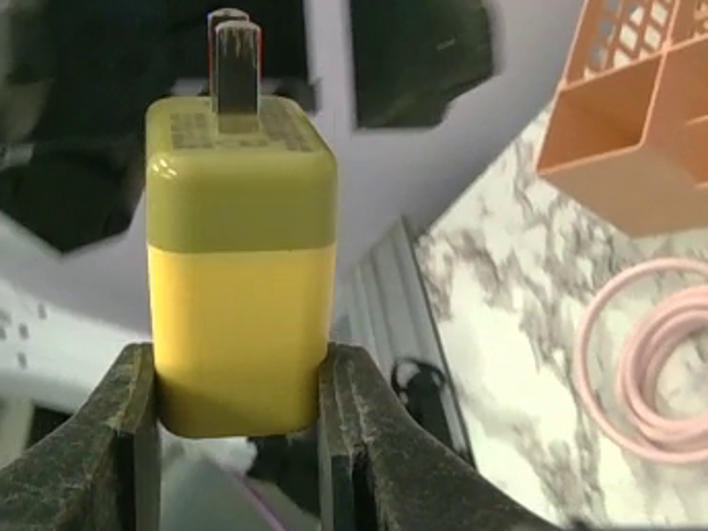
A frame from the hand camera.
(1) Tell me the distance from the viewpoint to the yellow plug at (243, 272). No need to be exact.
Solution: Its depth is about 12 centimetres.
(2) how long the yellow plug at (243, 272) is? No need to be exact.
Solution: About 6 centimetres.
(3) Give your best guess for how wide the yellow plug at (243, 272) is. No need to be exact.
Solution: Something like 3 centimetres.
